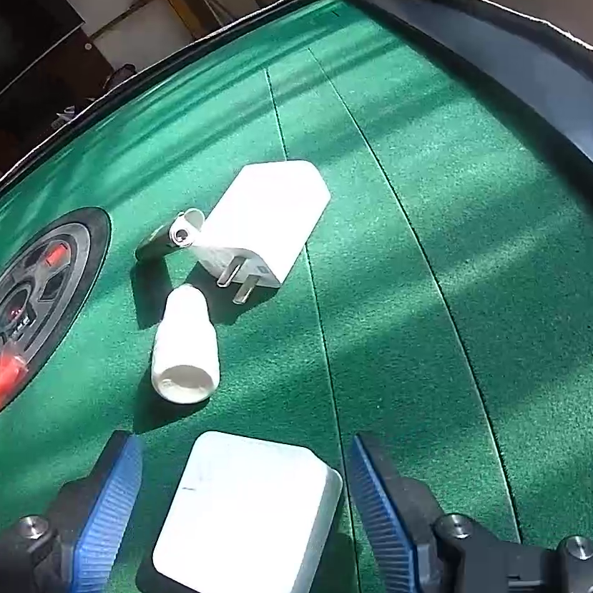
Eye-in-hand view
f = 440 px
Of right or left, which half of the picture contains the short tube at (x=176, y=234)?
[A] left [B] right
[A]
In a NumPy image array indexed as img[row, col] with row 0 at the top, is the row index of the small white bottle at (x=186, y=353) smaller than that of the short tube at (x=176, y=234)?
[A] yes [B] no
[B]
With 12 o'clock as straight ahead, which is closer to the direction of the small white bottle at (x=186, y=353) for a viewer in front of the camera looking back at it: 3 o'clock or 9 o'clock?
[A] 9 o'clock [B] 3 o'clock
[B]
